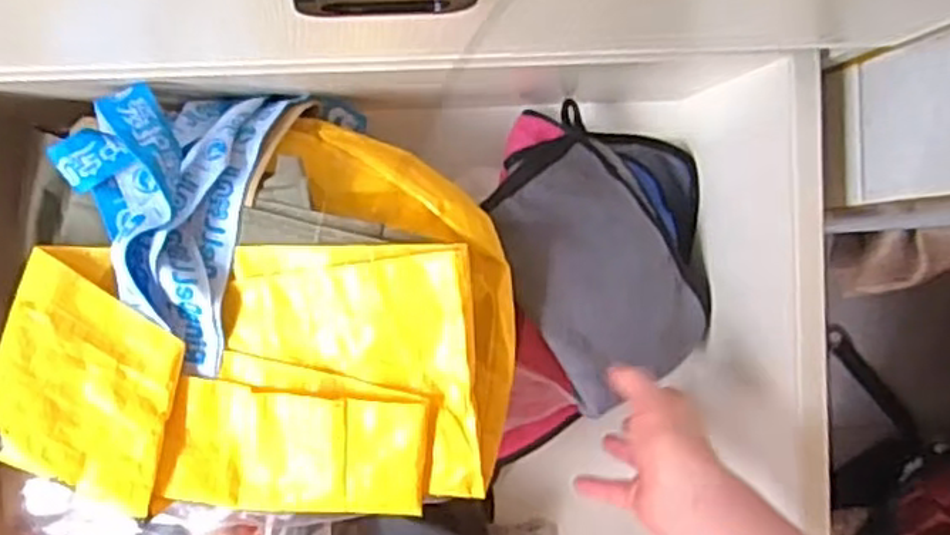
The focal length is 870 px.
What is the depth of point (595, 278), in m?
0.63
